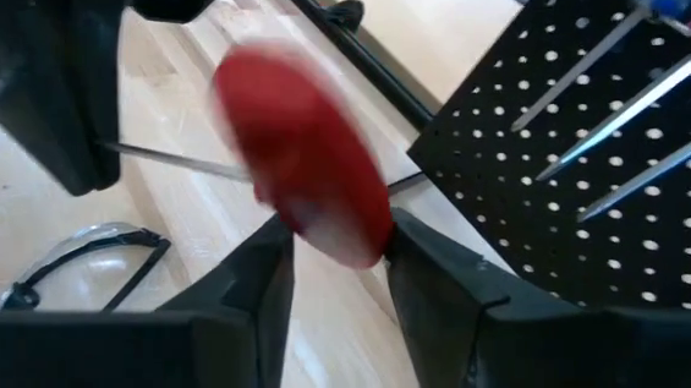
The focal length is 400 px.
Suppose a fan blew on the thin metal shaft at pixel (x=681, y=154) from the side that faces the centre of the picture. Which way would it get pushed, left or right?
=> right
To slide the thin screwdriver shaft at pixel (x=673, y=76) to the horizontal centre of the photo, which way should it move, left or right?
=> left
